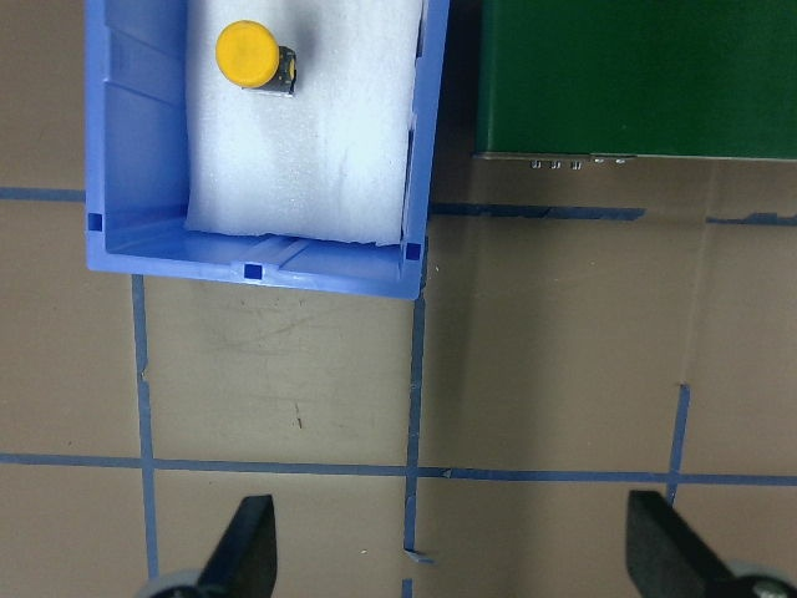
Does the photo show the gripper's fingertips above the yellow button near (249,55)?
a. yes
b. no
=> b
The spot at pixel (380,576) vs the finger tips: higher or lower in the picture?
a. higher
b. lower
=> b
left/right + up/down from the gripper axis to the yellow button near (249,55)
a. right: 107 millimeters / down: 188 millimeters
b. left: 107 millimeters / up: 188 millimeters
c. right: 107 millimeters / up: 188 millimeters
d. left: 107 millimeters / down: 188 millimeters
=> b
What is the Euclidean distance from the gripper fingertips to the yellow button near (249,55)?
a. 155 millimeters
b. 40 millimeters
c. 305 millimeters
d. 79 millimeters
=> c
